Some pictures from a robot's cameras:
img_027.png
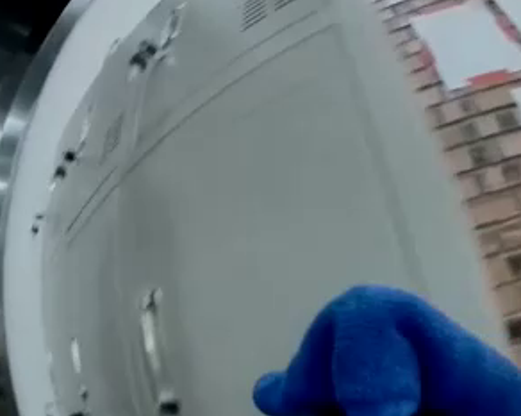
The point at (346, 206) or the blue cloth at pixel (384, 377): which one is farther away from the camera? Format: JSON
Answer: {"result": "point at (346, 206)"}
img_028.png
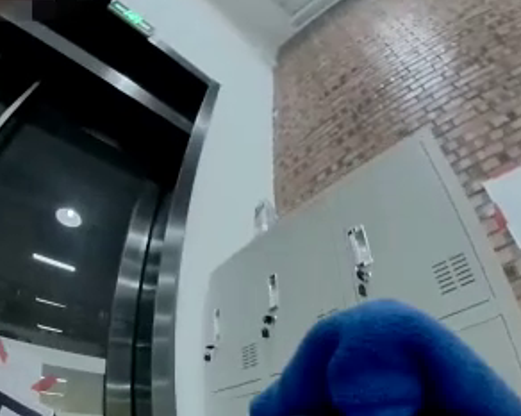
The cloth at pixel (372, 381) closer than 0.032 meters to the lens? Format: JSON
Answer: {"result": false}
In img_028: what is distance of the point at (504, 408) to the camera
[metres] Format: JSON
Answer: {"result_m": 0.048}
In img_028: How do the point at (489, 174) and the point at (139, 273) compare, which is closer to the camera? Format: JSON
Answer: {"result": "point at (489, 174)"}
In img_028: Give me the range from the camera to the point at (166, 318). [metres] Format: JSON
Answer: {"result_m": 0.872}
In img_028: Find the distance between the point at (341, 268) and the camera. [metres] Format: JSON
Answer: {"result_m": 0.575}
